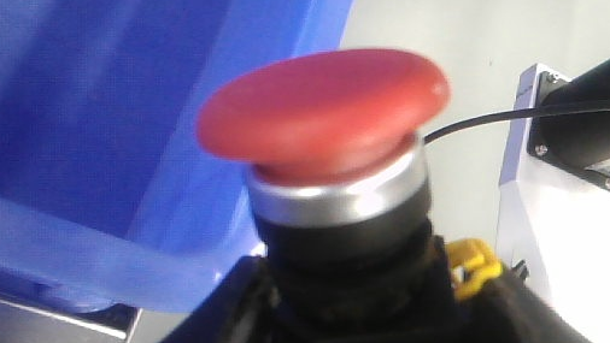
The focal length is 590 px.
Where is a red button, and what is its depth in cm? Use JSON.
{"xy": [322, 118], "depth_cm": 8.2}
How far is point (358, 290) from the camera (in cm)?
9.4
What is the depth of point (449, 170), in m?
1.340
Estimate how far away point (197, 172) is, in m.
0.251
